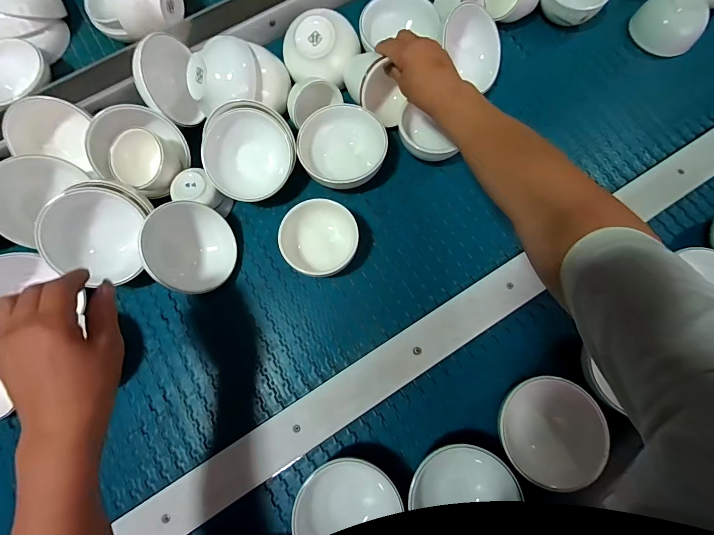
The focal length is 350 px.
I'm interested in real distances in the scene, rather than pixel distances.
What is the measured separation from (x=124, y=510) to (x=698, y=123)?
948 mm

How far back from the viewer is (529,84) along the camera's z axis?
542 mm

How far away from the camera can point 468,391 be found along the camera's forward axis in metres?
0.432

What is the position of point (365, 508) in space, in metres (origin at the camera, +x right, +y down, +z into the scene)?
(0.009, 0.275, 0.394)

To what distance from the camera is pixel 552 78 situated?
0.545 metres

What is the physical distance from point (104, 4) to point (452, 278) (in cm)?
64.2

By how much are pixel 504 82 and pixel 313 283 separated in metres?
0.430

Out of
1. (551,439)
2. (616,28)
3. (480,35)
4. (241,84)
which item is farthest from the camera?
(616,28)

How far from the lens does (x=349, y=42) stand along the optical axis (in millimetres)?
504

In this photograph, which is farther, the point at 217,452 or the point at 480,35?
the point at 480,35

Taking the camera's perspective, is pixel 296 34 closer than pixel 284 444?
No

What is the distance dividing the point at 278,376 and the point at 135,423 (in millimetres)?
182

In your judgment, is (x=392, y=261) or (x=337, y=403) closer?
(x=337, y=403)

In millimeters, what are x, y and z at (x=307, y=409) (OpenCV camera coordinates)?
(-61, 176, 426)

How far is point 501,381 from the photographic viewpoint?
438 millimetres

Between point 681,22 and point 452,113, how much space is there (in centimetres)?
45.0

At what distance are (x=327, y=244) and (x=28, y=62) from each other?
1.804 ft

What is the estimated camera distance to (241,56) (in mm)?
451

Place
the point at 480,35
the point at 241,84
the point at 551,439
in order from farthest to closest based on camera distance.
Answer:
the point at 480,35
the point at 241,84
the point at 551,439

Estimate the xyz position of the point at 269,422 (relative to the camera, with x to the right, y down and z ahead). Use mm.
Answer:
(-108, 191, 425)

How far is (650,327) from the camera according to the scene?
210mm

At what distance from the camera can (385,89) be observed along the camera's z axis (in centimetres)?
49.6

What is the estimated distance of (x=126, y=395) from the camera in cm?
43.9
